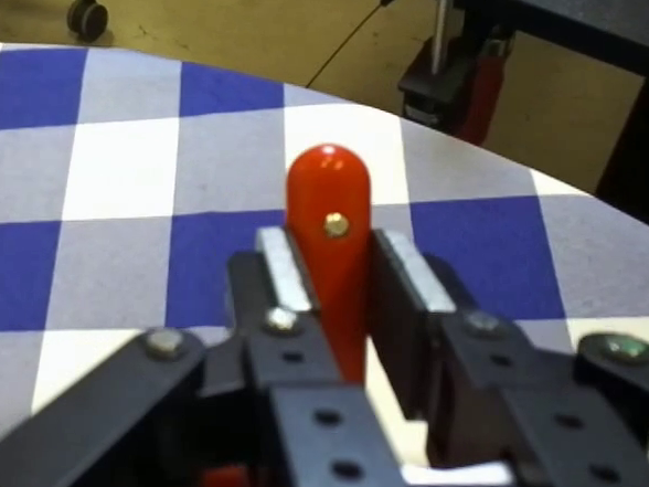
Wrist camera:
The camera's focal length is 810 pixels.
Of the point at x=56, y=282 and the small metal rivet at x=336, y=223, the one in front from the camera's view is the small metal rivet at x=336, y=223.
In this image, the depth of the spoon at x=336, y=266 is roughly 17 centimeters.
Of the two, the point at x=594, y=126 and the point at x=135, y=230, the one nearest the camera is the point at x=135, y=230.
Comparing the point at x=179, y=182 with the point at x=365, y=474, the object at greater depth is the point at x=179, y=182.
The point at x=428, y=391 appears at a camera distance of 14 centimeters.
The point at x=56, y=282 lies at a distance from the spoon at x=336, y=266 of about 14 centimeters.
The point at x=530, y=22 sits 33 centimeters from the camera.
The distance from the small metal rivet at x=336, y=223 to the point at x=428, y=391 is 4 centimeters.
